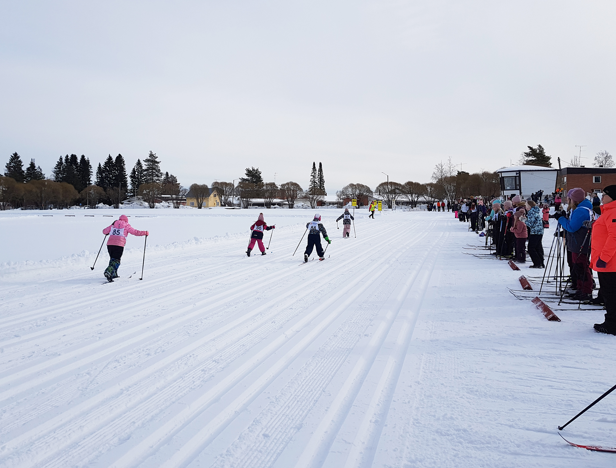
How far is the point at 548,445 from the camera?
109 inches

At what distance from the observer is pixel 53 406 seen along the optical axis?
340cm

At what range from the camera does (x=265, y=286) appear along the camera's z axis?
317 inches

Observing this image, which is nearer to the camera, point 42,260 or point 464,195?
point 42,260

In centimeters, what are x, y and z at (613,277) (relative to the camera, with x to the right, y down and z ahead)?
(390, 55, 496)

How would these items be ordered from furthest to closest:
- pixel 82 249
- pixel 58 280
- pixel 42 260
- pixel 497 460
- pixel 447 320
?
pixel 82 249
pixel 42 260
pixel 58 280
pixel 447 320
pixel 497 460

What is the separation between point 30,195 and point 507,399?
87672 millimetres

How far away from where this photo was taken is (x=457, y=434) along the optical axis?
2914 mm

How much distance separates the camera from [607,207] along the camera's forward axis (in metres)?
5.12

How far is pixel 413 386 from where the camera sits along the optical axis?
145 inches

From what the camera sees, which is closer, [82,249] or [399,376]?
[399,376]

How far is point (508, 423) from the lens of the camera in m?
3.04

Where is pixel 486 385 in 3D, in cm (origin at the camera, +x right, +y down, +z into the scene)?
(169, 144, 368)

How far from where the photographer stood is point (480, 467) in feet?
8.41

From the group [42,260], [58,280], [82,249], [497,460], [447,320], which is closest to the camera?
[497,460]

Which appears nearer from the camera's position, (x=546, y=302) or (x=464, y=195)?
(x=546, y=302)

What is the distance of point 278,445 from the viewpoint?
2832 mm

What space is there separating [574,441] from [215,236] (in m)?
18.0

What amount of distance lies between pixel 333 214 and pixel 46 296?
1781 inches

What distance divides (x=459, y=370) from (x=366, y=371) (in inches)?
38.1

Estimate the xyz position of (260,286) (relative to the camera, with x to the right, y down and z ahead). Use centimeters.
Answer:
(-98, 109, 807)

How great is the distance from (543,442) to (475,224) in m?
22.9

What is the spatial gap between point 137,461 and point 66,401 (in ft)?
4.18
